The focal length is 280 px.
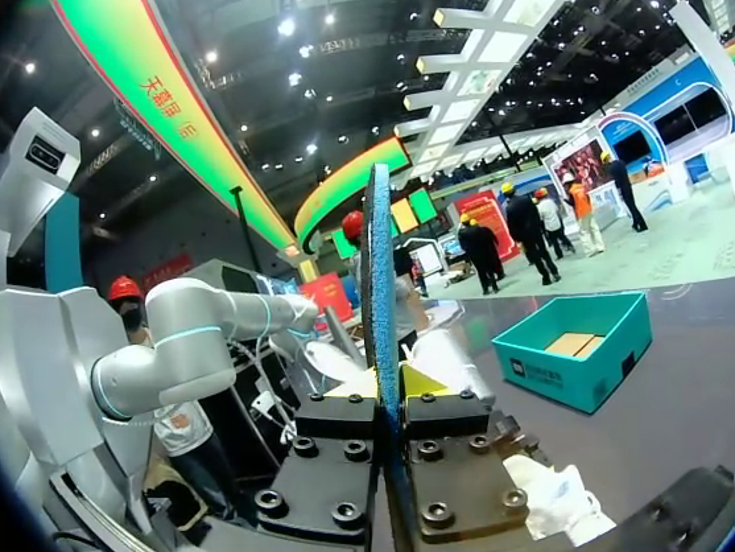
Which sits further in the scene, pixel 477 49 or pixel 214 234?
pixel 214 234

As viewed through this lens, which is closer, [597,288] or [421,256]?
[597,288]

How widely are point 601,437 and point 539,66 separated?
30.605ft

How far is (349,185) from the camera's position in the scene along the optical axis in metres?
7.51

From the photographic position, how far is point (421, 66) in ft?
16.76

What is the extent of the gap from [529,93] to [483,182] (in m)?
3.65

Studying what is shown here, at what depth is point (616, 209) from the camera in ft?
13.79

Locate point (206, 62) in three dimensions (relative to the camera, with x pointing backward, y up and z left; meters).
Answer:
(-3.562, 4.039, 3.267)

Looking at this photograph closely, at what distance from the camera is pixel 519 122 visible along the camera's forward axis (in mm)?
7348

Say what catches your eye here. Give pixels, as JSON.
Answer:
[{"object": "insole", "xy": [379, 292]}]

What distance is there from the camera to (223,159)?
5.44 m

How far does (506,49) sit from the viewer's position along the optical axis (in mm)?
4645

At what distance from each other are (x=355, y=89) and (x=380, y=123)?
5.034 feet

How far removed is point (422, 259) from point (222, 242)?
18.490 feet

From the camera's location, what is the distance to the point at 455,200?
7.99 m

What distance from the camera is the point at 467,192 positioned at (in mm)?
7971

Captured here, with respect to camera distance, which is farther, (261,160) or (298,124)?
(261,160)

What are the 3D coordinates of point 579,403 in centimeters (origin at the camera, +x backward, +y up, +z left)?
(-41.3, -27.4, -43.3)
